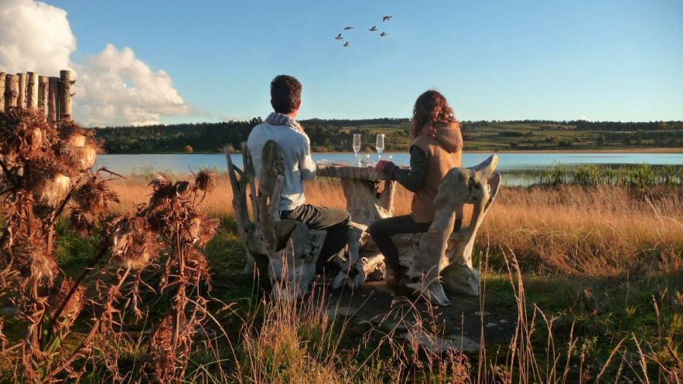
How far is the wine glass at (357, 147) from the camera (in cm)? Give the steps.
Endpoints: (357, 133), (356, 165)
Actual span ≈ 35.1 cm
Span in the image = sqrt((357 - 356)^2 + (165 - 133)^2) = 32 px
Focal length ≈ 530 px
Depth = focal length * actual span / span in the image = 530 * 35.1 / 32 = 581.3 cm
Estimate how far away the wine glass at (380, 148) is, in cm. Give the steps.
Endpoints: (380, 133), (379, 160)
Actual span ≈ 28.9 cm
Span in the image = sqrt((380 - 379)^2 + (160 - 133)^2) = 27 px
Depth = focal length * actual span / span in the image = 530 * 28.9 / 27 = 567.3 cm
